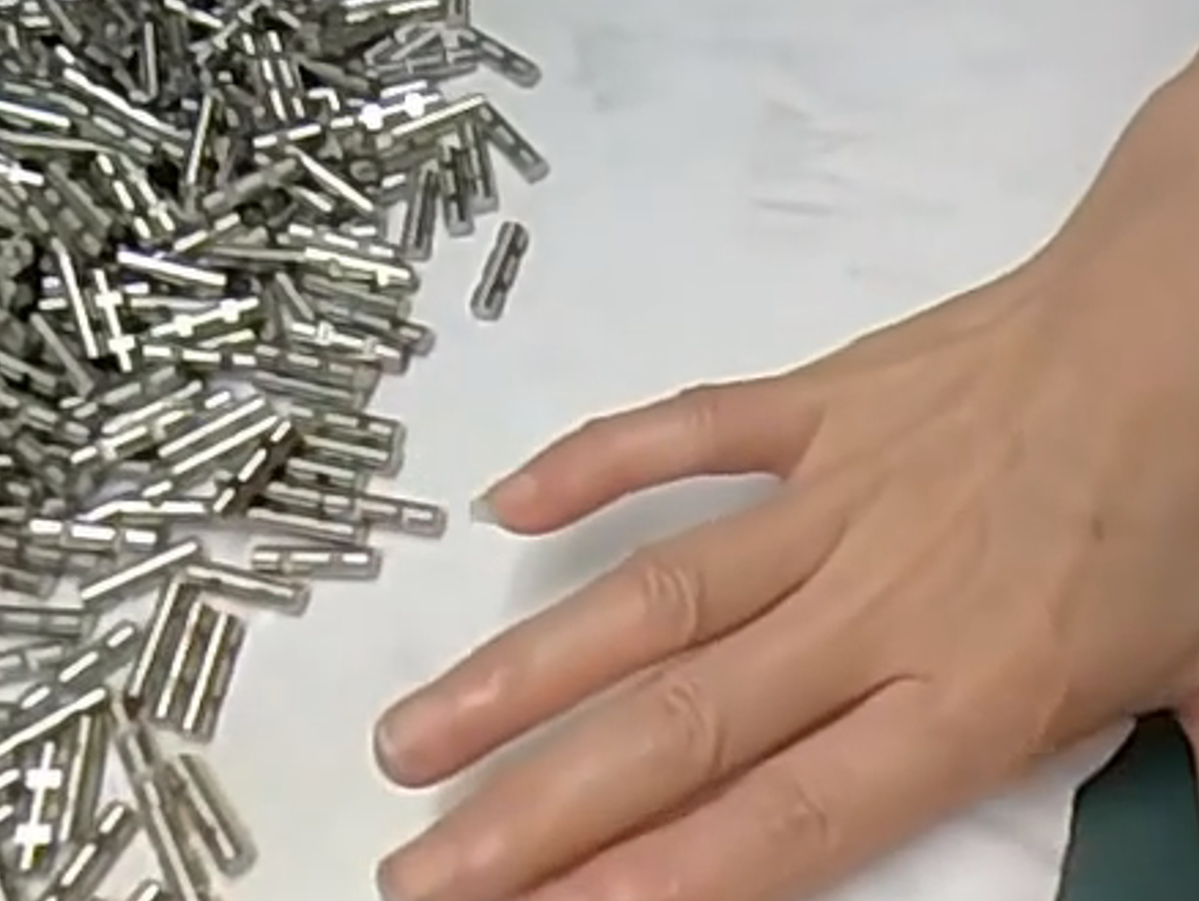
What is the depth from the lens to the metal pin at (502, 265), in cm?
29.0
